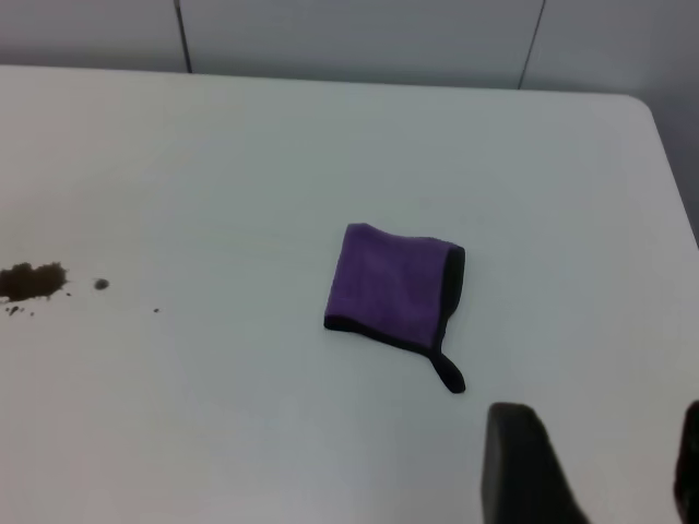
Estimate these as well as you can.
Please identify which of point (80, 141) and the rag at (394, 285) is nearest the camera. Use a full sentence.
Checking point (80, 141) against the rag at (394, 285), the one with less depth is the rag at (394, 285).
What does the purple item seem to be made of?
Soft fabric
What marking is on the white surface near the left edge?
There is a dark brown, irregular stain with small specks around it.
Is point (462, 106) more distant from the camera than 130 cm?
nope
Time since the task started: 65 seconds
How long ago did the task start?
65 seconds
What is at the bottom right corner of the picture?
Black gripper fingers
